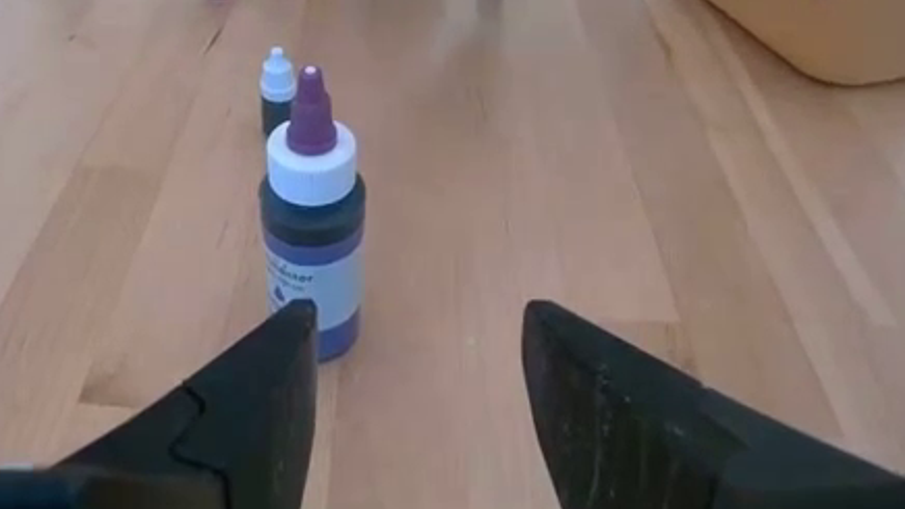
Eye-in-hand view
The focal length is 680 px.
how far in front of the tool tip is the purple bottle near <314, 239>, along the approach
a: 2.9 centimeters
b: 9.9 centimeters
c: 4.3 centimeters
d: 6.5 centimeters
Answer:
b
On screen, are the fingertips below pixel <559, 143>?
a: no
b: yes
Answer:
b
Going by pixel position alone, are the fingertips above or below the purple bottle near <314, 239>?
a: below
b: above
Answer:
a
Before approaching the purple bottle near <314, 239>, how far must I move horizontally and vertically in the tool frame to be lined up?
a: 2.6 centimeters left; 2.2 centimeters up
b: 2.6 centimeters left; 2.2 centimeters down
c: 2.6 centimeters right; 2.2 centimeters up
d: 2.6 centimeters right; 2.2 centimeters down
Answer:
b
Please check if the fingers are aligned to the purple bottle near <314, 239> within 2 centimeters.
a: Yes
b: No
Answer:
b
